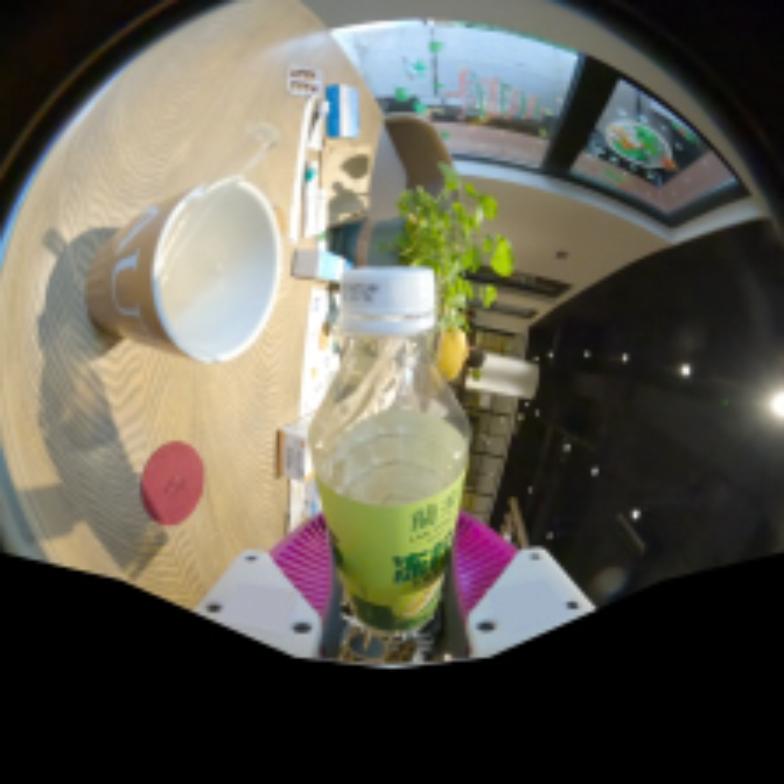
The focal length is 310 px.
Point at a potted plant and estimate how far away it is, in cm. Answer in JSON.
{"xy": [446, 232], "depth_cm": 43.6}
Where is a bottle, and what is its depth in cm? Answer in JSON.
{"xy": [390, 439], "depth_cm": 8.3}
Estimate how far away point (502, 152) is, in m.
1.261
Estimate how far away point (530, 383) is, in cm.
509.9
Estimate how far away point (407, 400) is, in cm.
8.4
